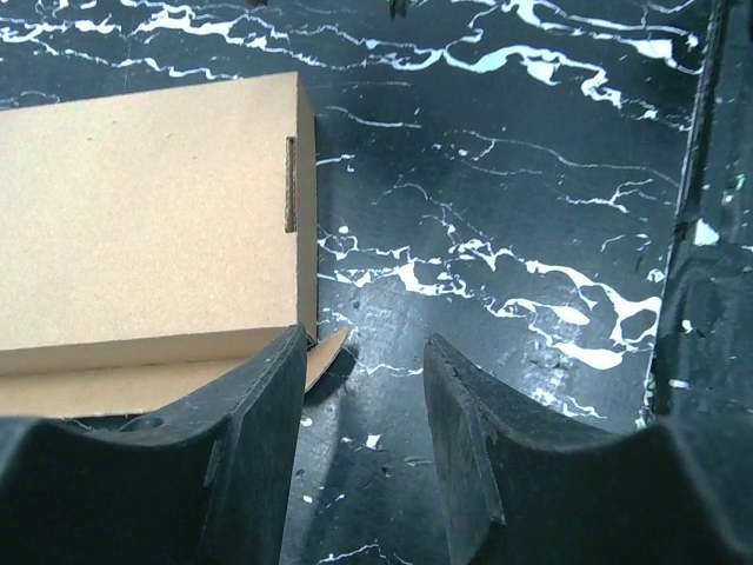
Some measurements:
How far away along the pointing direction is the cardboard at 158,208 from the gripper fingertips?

0.073 meters from the fingertips.

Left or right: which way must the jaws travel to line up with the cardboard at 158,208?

Left, no doubt.

